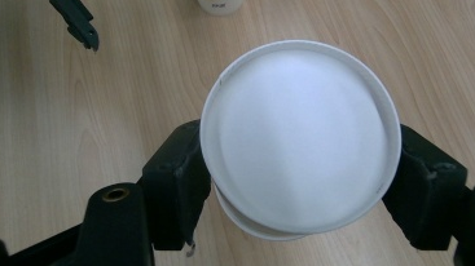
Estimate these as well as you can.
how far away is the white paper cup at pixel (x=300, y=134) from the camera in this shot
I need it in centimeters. It's 7.8cm away.
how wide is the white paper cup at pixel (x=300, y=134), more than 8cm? no
